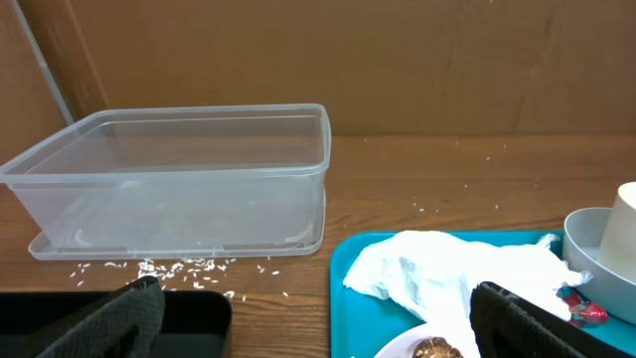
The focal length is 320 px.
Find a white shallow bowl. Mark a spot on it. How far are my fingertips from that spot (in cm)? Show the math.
Where the fingertips would meet: pixel (316, 294), depth ≈ 9.5 cm
White shallow bowl: pixel (610, 289), depth ≈ 25.1 cm
Ahead = object depth - fingertip depth = 25.1 - 9.5 = 15.6 cm
Right of the fingertips ≈ 23.0 cm
Down from the fingertips ≈ 5.2 cm
Distance = √(ahead² + right² + down²) = √(15.6² + 23.0² + 5.2²) = 28.3 cm
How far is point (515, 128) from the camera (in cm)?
59.2
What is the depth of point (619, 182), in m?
0.442
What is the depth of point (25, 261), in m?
0.340
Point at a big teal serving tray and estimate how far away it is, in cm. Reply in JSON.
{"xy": [370, 319], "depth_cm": 26.9}
